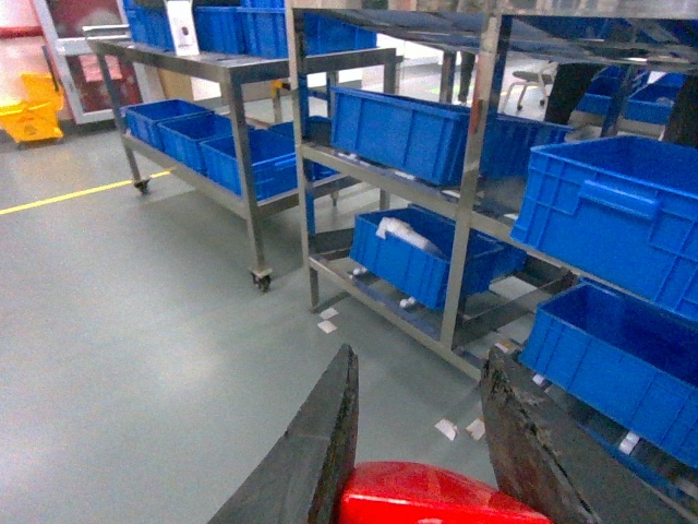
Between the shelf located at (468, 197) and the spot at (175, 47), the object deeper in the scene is the spot at (175, 47).
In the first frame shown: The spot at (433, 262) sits 1.30 meters from the camera.
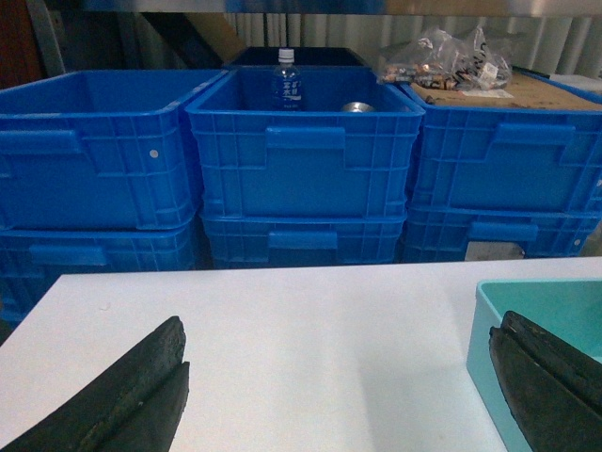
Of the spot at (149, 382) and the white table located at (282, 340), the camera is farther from the white table located at (282, 340).
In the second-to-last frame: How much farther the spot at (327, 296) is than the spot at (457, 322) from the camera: 0.67 meters.
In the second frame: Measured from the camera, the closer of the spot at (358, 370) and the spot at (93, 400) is the spot at (93, 400).
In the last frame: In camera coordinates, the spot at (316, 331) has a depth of 0.45 meters.
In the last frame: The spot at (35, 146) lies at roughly 0.45 meters from the camera.
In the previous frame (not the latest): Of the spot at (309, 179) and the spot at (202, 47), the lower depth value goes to the spot at (309, 179).
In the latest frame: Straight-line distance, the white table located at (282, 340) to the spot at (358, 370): 0.09 meters.
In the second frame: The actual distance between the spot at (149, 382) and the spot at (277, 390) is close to 0.32 meters.
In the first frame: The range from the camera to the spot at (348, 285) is 1.45 meters.
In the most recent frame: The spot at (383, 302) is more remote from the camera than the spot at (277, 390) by 0.11 meters.
